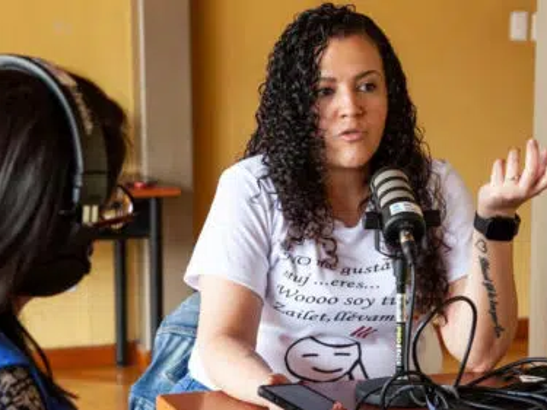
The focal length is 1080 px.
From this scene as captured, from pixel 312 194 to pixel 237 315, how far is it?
288 mm

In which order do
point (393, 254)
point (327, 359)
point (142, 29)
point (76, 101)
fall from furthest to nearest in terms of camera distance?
point (142, 29)
point (327, 359)
point (393, 254)
point (76, 101)

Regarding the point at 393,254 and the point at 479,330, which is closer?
the point at 393,254

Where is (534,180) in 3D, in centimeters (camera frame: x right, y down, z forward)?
(41, -4, 170)

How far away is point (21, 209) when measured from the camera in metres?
1.04

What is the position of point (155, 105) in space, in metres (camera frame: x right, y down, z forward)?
(-0.46, -0.38, 4.16)

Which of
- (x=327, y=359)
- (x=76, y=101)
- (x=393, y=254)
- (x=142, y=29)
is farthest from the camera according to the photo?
(x=142, y=29)

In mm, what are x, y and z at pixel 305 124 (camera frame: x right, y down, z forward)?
(60, -150, 2015)

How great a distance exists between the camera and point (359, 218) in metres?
2.00

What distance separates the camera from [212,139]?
14.4ft

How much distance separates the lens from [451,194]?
2072 mm

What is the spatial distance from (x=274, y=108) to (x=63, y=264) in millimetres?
1008

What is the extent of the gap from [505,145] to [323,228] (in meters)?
3.06

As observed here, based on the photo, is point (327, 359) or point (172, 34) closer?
point (327, 359)

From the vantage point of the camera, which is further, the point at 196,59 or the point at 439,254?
the point at 196,59

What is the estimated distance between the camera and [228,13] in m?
4.32

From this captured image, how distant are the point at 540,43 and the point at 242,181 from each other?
98 cm

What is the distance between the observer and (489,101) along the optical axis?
477 centimetres

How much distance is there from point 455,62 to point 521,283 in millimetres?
1031

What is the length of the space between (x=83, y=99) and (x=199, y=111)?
328 centimetres

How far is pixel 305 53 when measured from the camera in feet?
6.62

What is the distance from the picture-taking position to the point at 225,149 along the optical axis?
4411 mm

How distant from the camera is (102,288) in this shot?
171 inches
